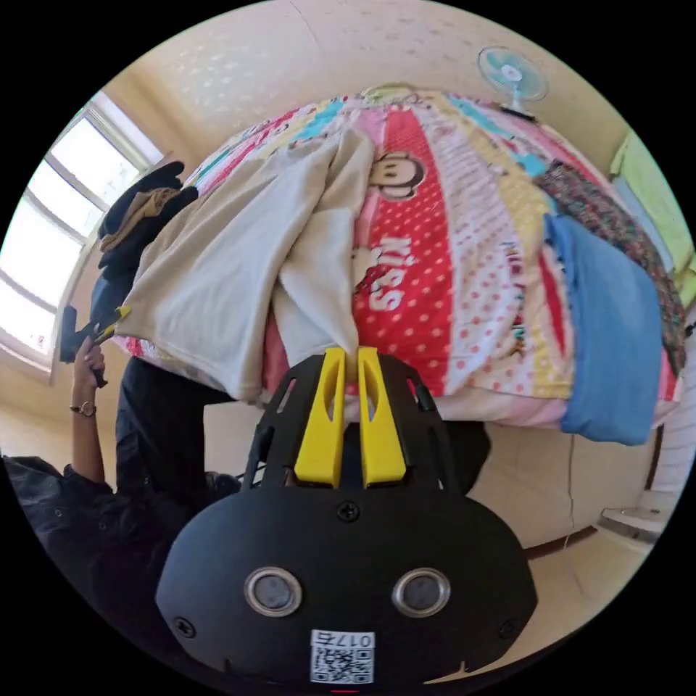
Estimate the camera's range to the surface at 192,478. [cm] From where the picture was taken, the surface at 192,478 is about 30.9 centimeters away.
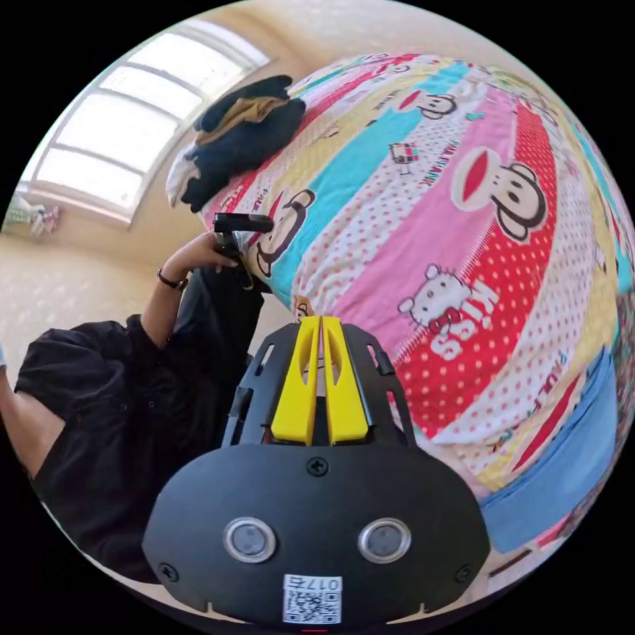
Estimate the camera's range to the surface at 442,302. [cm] From where the picture was taken, the surface at 442,302 is about 20.1 centimeters away.
